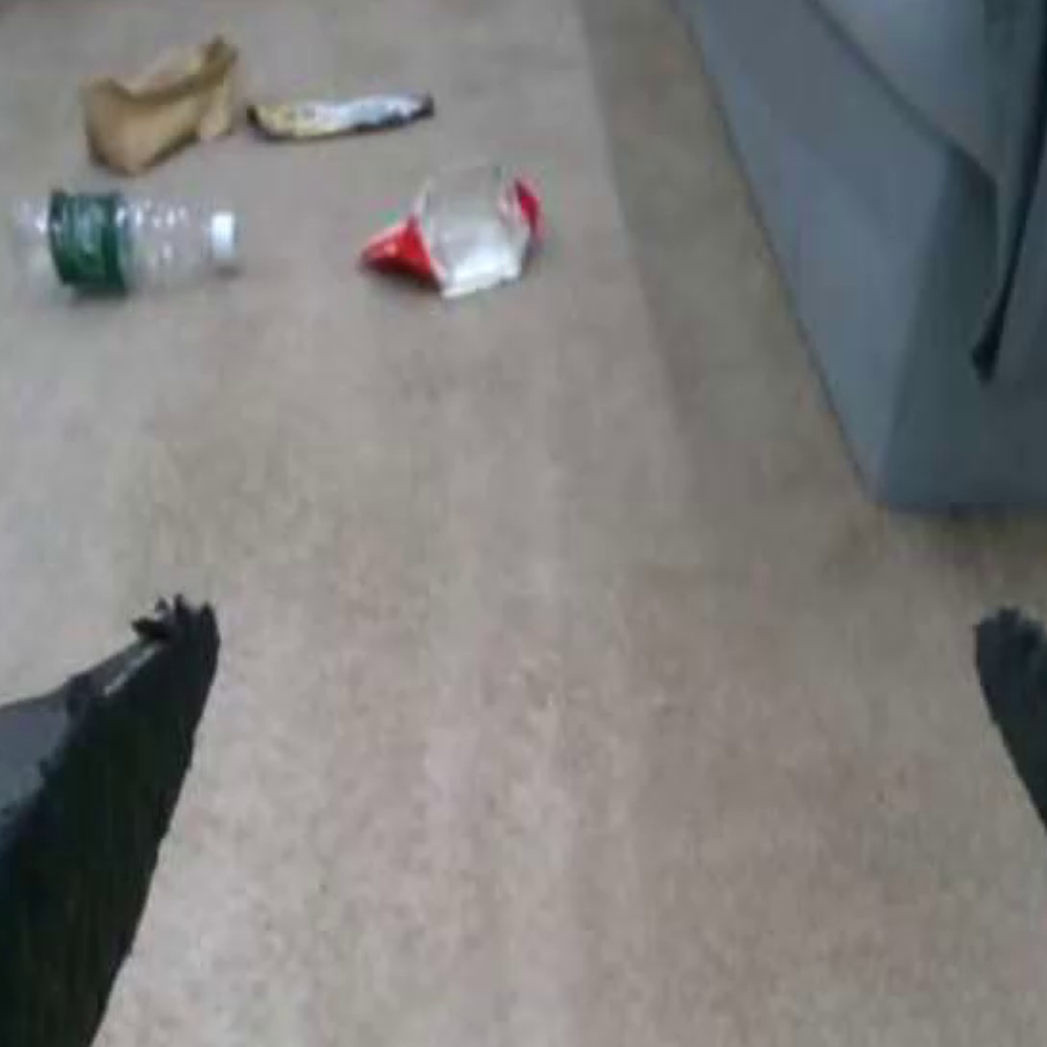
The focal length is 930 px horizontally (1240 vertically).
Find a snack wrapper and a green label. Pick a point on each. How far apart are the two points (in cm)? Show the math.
Snack wrapper: at (342, 113), depth ≈ 101.9 cm
Green label: at (121, 245), depth ≈ 77.2 cm
Offset across the image ≈ 23.3 cm
Depth offset = 101.9 − 77.2 = 24.7 cm
Distance = √(offset across the image² + depth offset²) = √(23.3² + 24.7²) = 34.0 cm
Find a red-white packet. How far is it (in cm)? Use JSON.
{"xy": [459, 237], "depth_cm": 78.1}
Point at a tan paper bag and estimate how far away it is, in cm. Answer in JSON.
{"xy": [159, 106], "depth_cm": 97.3}
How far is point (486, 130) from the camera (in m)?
1.00
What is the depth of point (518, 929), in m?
0.42
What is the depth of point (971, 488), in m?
0.58
